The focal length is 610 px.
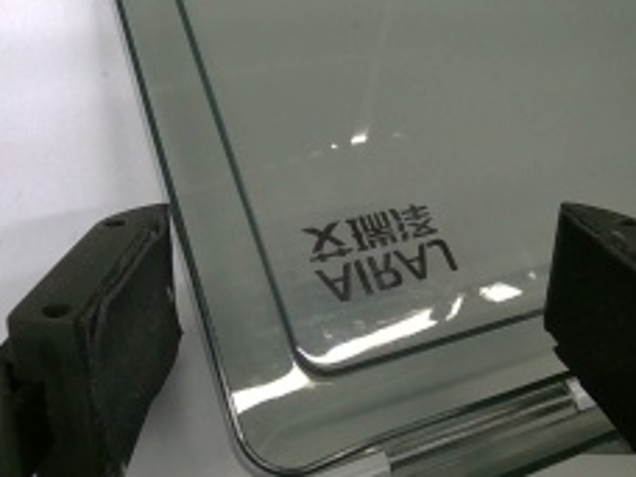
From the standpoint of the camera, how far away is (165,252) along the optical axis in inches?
3.42

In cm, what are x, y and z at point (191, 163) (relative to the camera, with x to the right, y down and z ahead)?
(-2.4, -1.4, 11.6)

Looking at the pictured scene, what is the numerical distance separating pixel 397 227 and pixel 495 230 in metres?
0.020

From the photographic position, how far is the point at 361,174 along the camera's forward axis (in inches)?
4.67

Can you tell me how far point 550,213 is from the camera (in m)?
0.121

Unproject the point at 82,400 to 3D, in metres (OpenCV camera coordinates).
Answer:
(-0.025, 0.017, 0.063)

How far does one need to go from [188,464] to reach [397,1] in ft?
0.371

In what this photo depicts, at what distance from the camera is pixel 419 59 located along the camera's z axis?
0.461ft

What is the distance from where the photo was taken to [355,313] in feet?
0.328

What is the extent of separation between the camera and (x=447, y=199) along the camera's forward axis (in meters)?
0.116

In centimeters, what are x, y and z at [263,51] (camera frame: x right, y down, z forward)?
(-1.2, -4.0, 13.0)

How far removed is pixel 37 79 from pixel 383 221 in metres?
0.076

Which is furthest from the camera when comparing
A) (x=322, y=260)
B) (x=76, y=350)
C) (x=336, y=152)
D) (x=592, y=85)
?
(x=592, y=85)

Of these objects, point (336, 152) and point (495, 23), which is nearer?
point (336, 152)

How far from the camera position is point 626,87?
15.3 cm

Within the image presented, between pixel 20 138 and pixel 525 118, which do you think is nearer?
pixel 20 138

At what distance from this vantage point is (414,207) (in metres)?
0.113

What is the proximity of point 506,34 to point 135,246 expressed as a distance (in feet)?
0.375

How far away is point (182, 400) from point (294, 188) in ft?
0.143

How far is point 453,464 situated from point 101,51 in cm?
10.7

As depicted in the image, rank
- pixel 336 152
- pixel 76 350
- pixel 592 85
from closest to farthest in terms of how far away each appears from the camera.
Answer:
pixel 76 350, pixel 336 152, pixel 592 85

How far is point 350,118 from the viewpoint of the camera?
123mm

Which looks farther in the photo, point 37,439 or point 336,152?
point 336,152
